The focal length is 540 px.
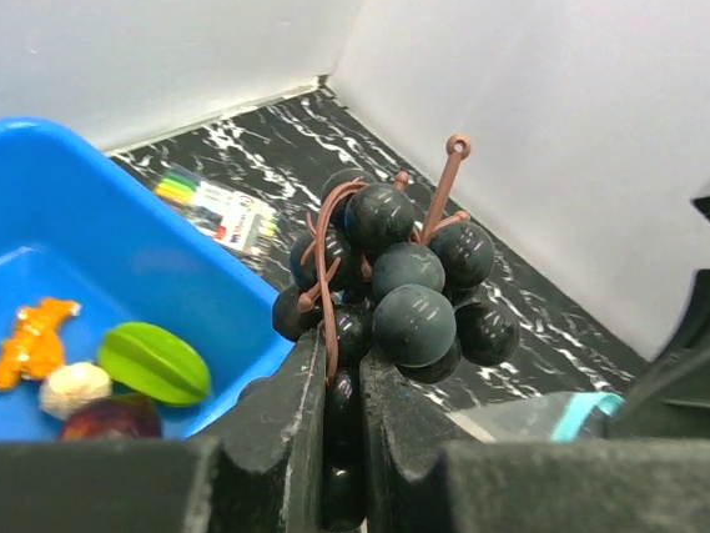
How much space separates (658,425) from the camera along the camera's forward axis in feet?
0.948

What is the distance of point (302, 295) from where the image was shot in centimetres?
13.3

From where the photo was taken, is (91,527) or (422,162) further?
(422,162)

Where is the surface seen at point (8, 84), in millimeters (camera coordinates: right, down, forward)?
(-323, -170, 498)

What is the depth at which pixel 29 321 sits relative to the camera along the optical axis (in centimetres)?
44.2

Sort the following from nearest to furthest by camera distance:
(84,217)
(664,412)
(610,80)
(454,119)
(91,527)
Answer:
(91,527) < (664,412) < (84,217) < (610,80) < (454,119)

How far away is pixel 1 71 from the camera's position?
487mm

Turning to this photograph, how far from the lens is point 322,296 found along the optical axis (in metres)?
0.129

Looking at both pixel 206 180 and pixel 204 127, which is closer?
pixel 206 180

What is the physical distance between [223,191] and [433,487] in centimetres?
64.2

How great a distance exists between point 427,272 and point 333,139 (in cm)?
73.7

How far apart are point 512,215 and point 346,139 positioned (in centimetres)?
28.8

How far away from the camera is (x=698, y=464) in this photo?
32 mm

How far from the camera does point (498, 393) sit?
0.628 metres

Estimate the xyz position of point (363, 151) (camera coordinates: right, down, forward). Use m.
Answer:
(0.014, -0.178, 0.845)

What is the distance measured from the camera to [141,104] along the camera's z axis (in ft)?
2.129

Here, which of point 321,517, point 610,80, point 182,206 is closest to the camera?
point 321,517

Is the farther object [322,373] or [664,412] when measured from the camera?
[664,412]

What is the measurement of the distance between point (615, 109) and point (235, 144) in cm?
50.7

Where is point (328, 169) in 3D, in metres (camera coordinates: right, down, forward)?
(-0.038, -0.140, 0.780)

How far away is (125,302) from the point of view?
0.498 m

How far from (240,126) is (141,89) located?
158 millimetres

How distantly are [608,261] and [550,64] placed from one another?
11.60 inches
